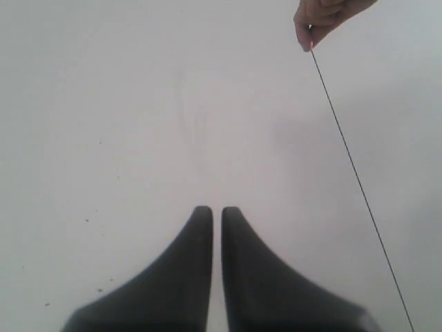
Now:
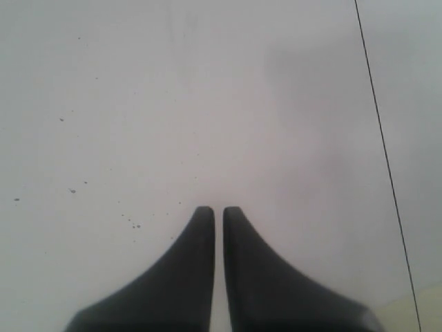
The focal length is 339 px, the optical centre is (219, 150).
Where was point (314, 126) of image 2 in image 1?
[330, 196]
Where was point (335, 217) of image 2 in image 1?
[367, 288]
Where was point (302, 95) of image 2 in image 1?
[313, 168]
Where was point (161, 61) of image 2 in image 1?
[177, 155]
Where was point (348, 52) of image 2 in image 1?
[350, 122]
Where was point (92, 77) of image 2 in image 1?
[116, 178]
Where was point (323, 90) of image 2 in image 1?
[332, 160]
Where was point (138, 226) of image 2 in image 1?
hidden
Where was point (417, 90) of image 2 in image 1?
[425, 148]
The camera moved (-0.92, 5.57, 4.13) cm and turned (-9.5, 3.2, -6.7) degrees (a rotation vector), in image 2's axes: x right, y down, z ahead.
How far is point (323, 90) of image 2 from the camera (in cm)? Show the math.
Same point in image 1: (332, 160)
Lens distortion: small
Corrected for the turn = (332, 160) rotated by (9.5, -3.2, 6.7) degrees = (313, 116)
Shift in y = 116 - 90 = 26 px
Pixels from centre = 116 - 150 = -34 px
Depth = (focal length * move down - pixels from centre * move ahead) / shift = (339 * 5.57 - (-34) * 4.13) / 26 = (1888.23 - (-140.42)) / 26 = 2028.65 / 26 = 78.0 cm
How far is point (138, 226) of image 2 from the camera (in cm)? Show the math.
Same point in image 1: hidden, so can't triangulate
Estimated depth: about 66.2 cm
